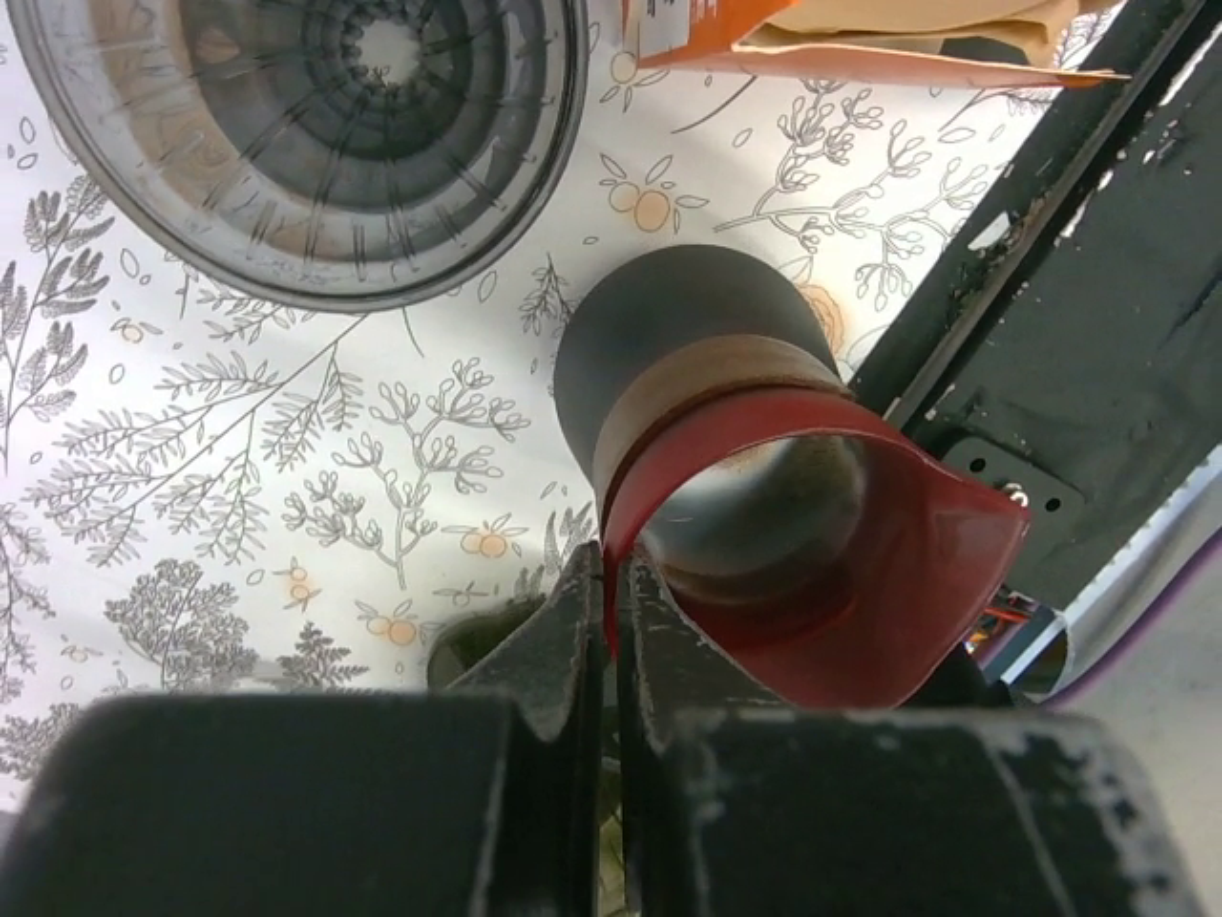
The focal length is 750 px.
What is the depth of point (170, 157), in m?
0.161
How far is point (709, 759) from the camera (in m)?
0.032
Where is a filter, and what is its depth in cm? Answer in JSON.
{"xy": [337, 153], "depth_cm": 19.6}
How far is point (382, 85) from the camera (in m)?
0.215
